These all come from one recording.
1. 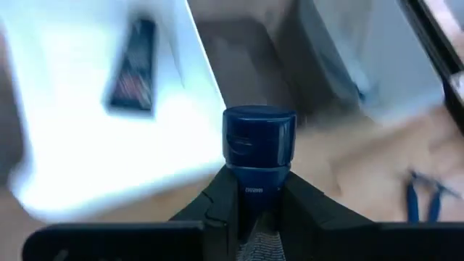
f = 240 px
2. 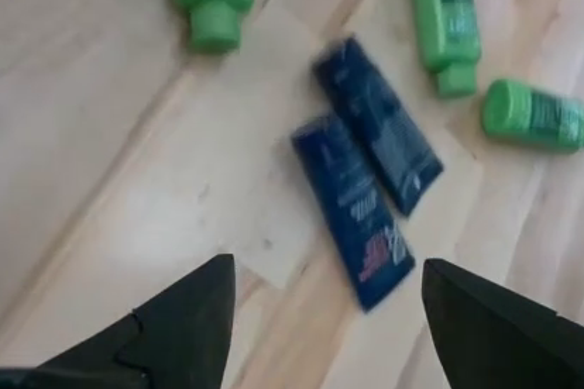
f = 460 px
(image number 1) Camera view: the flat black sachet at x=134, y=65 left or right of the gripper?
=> I'm going with left.
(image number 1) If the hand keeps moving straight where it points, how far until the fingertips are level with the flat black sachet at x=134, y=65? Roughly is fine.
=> 145 millimetres ahead.
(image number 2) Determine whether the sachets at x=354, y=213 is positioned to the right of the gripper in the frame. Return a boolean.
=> true
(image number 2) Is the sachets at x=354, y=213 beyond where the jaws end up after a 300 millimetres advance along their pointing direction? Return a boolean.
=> false
